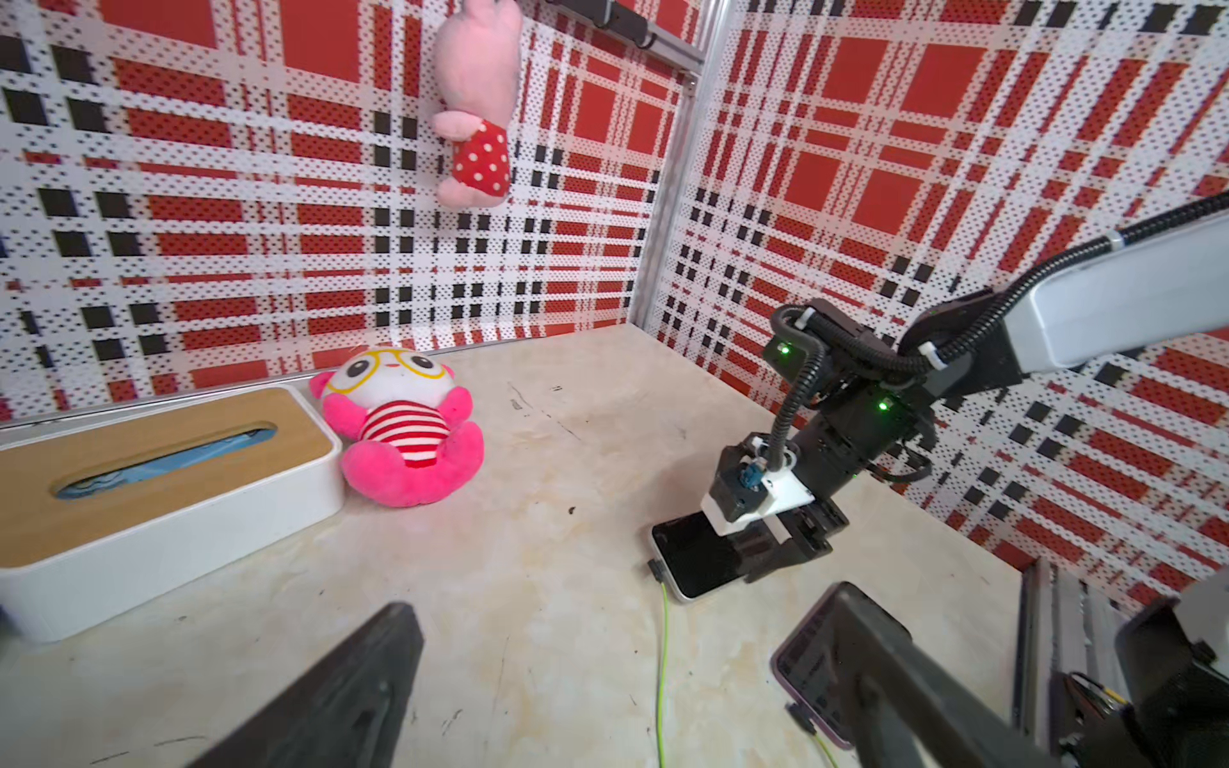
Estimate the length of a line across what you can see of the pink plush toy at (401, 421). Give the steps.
Real size ~ 16.1 cm
Opposite edges: (374, 348), (433, 502)
Size in pixels = sqrt((433 - 374)**2 + (502 - 348)**2) = 165 px
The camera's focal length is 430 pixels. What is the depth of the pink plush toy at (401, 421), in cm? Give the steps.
Distance from the camera = focal length * real size / size in pixels = 430 * 16.1 / 165 = 42.0 cm
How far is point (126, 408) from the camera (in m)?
0.45
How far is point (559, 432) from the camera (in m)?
0.55
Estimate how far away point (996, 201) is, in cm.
53.7
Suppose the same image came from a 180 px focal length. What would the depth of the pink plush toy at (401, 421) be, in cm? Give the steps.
Distance from the camera = focal length * real size / size in pixels = 180 * 16.1 / 165 = 17.6 cm
